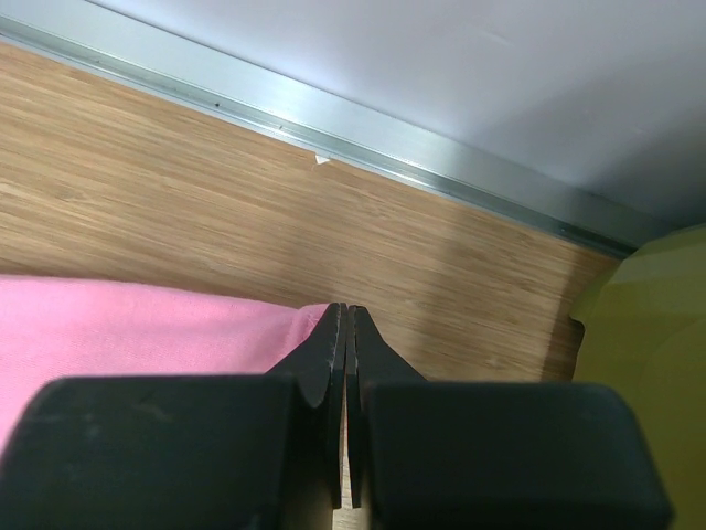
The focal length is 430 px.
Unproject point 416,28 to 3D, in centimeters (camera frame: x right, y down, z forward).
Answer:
(2.2, -8.5, 15.4)

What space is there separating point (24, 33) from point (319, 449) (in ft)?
0.723

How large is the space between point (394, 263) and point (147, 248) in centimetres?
10.5

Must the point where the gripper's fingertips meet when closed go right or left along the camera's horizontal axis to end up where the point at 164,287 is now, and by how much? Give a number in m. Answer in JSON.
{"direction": "left", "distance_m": 0.074}

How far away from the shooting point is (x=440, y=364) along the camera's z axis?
0.644 feet

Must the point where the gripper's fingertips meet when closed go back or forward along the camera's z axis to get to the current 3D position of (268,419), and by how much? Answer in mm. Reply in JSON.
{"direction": "back", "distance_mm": 115}

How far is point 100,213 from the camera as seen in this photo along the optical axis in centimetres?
17.4

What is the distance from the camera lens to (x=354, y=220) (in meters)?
0.196

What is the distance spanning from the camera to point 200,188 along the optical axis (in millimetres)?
183

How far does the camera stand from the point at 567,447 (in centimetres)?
3.2

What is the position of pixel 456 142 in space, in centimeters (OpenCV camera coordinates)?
(5.3, -6.3, 22.4)

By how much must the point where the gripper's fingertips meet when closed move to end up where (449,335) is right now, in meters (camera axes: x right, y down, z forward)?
(0.046, 0.014, 0.049)

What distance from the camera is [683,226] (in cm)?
25.1

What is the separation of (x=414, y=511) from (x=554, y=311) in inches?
8.05

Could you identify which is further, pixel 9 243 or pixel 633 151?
pixel 633 151

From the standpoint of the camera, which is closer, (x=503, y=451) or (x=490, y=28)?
(x=503, y=451)

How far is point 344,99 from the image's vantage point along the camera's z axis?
21.1 cm

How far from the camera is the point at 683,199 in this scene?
0.223 metres

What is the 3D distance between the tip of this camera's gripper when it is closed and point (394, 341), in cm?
5.1

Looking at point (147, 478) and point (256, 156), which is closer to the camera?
point (147, 478)

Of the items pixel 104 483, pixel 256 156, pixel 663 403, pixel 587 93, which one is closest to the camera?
pixel 104 483

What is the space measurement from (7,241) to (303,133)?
129 mm

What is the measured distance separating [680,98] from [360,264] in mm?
135

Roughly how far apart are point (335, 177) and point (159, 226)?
7.8 centimetres

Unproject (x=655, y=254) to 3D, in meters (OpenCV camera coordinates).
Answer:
(0.123, -0.004, 0.175)

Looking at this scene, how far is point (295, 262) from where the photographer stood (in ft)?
0.617

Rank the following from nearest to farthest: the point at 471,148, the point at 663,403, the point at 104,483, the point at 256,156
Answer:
the point at 104,483
the point at 663,403
the point at 256,156
the point at 471,148
